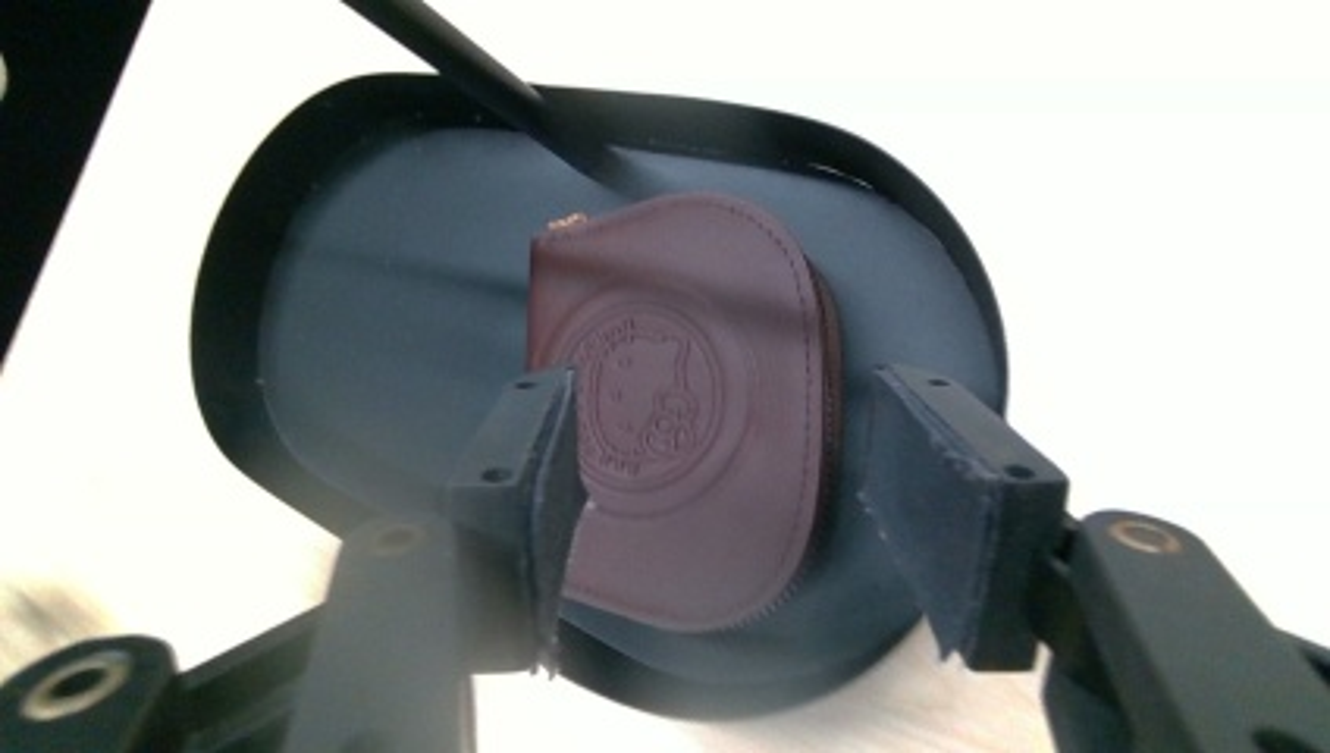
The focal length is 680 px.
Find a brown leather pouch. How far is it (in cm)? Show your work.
Position in the image: (682, 302)
Edges: (683, 196), (683, 629)
Span in pixels = 629 - 196 = 433 px
Actual span ≈ 10.5 cm
Depth = focal length * actual span / span in pixels = 680 * 10.5 / 433 = 16.5 cm
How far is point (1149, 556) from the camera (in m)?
0.064
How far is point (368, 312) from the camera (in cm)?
26.3
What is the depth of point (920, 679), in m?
0.159
